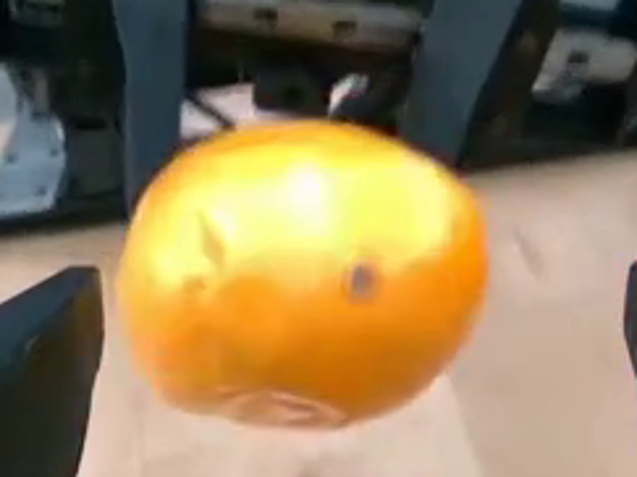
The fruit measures 54 mm across.
